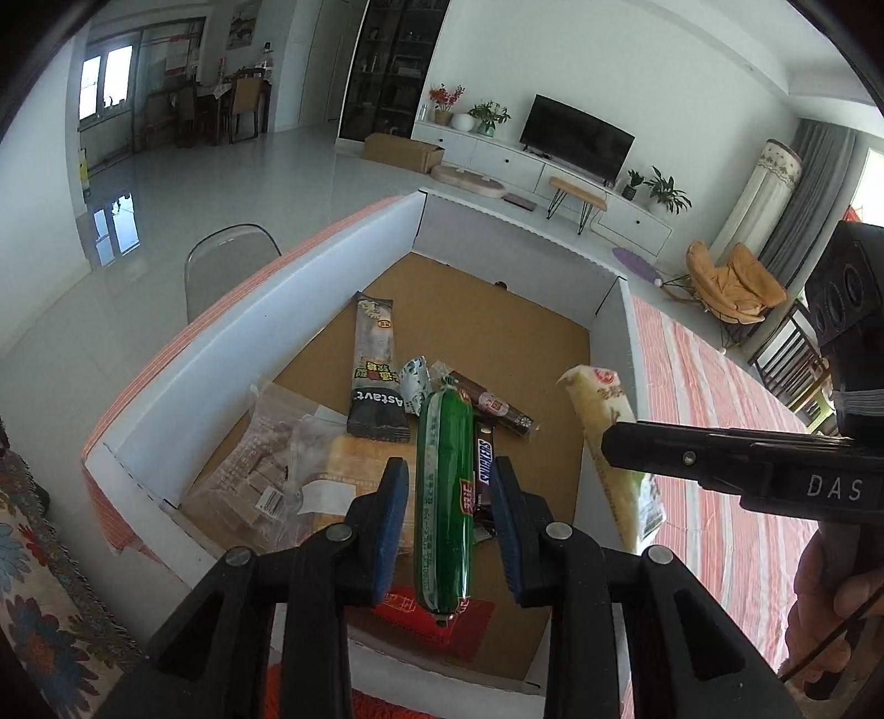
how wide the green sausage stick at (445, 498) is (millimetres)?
About 19mm across.
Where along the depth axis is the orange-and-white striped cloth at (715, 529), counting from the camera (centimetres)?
26.8cm or so.
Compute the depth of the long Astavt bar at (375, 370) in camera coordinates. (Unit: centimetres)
I'd say 26.2cm.
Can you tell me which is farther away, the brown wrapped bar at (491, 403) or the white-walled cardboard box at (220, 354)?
The brown wrapped bar is the more distant one.
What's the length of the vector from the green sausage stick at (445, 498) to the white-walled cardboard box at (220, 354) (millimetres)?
~183mm
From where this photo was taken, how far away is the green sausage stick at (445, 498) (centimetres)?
9.9cm from the camera.
